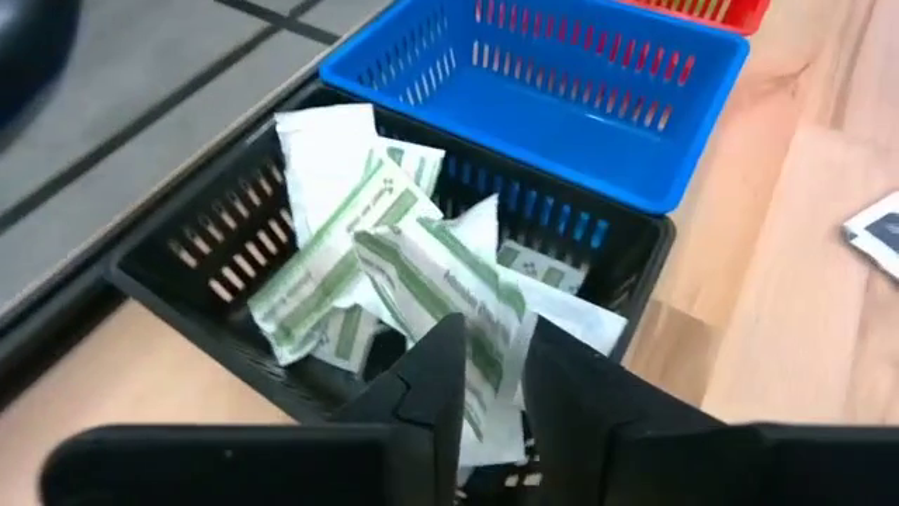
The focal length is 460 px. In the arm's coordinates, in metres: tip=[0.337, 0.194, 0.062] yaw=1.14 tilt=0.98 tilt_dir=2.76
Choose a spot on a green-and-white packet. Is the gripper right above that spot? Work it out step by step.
Green-and-white packet: at (385, 201)
Going straight down, the gripper lands at: (495, 358)
Error right in the picture: about -0.037 m
Error up in the picture: about 0.069 m
Picture right, in the arm's axes = (cos(yaw), sin(yaw)) = (cos(1.14), sin(1.14)) = (0.418, 0.909)
Picture up, in the arm's axes = (-sin(yaw), cos(yaw)) = (-0.909, 0.418)
Move = error right * picture right + error up * picture up = -0.037 * (0.418, 0.909) + 0.069 * (-0.909, 0.418) = (-0.078, -0.005) m
New position = tip + move = (0.337, 0.194) + (-0.078, -0.005) = (0.259, 0.189) m
Length of the move = sqrt((-0.078)^2 + (-0.005)^2) = 0.078 m
Lined up (within 0.02 m)? 0.078 >= 0.02, so no
